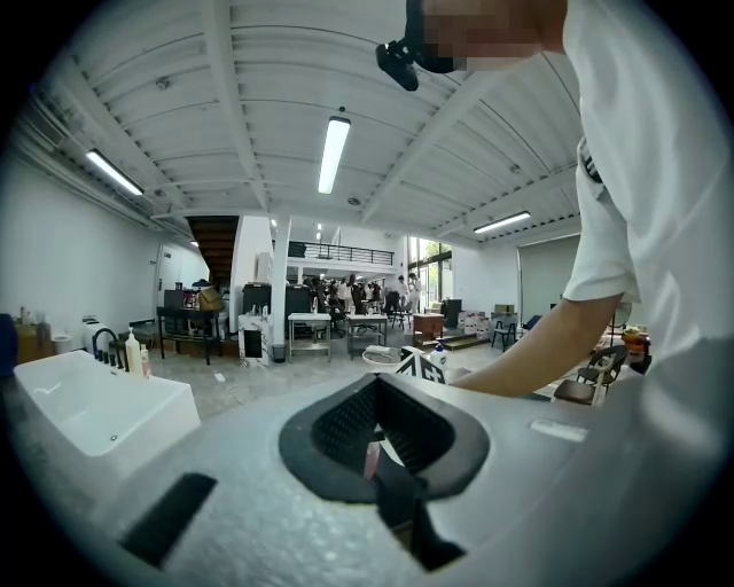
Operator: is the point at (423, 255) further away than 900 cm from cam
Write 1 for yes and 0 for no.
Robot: 0
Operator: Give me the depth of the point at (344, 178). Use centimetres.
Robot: It's 236 cm away.
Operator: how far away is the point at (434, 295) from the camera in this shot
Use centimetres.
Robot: About 513 cm.
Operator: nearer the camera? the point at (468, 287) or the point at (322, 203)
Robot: The point at (322, 203) is nearer.
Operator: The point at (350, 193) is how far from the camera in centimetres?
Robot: About 279 cm from the camera.
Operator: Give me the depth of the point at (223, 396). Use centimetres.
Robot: It's roughly 140 cm from the lens.
